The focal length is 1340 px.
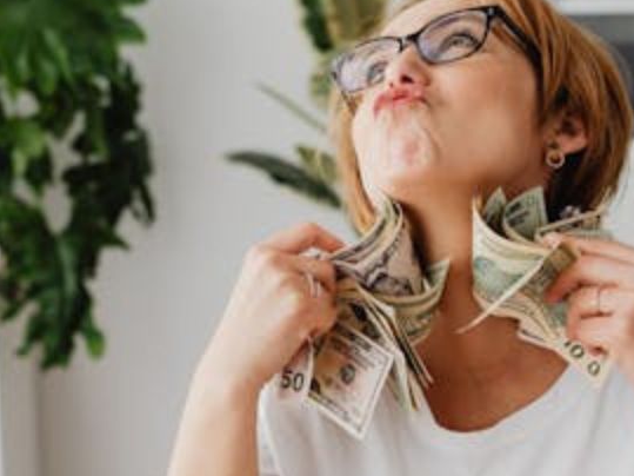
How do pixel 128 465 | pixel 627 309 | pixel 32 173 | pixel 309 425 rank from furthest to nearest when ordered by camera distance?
pixel 128 465 → pixel 32 173 → pixel 309 425 → pixel 627 309

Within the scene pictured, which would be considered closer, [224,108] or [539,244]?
[539,244]

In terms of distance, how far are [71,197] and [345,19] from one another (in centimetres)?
68

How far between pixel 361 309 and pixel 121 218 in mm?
1821

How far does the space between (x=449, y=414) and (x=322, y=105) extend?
5.10 feet

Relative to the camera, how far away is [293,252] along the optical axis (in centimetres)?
135

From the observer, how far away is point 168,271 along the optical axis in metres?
3.11

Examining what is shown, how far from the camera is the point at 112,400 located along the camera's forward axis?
3.16m

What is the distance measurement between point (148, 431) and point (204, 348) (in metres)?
0.26

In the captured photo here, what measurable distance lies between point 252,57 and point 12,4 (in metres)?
0.70

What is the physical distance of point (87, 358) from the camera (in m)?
3.13

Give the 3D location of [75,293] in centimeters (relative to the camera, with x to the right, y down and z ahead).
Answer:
(-49, 11, 269)

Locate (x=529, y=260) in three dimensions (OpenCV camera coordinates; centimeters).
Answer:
(20, 2, 125)

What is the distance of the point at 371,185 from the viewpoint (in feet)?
4.45

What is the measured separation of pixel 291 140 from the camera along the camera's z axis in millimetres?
3091

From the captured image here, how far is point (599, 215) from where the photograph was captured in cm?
133

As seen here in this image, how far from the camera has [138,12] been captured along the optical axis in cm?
303

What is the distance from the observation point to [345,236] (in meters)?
3.09

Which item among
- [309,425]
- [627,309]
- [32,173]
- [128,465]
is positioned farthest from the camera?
[128,465]

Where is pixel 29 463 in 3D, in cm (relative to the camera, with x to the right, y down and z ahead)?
(-66, 52, 303)

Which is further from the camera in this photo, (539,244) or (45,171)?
(45,171)

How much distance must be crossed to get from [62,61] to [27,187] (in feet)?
1.54

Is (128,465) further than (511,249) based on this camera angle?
Yes
